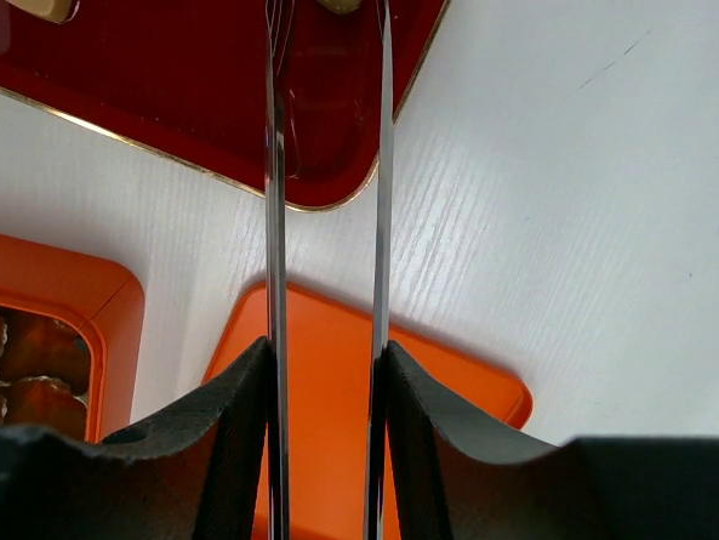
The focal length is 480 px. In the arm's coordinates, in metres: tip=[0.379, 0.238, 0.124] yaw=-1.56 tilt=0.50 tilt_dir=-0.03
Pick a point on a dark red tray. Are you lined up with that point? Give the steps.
Dark red tray: pixel (161, 73)
Spot straight below the gripper: (325, 251)
Error right in the image ~ -0.073 m
Error up in the image ~ 0.085 m
Image right, in the arm's axes = (cos(yaw), sin(yaw)) = (cos(-1.56), sin(-1.56)) = (0.011, -1.000)
Image up, in the arm's axes = (-sin(yaw), cos(yaw)) = (1.000, 0.011)
Move = error right * image right + error up * image up = -0.073 * (0.011, -1.000) + 0.085 * (1.000, 0.011) = (0.084, 0.074) m
New position = tip + move = (0.379, 0.238) + (0.084, 0.074) = (0.463, 0.312) m
Distance to move = sqrt(0.084**2 + 0.074**2) = 0.112 m
Lined up (within 0.02 m)? 0.112 >= 0.02, so no
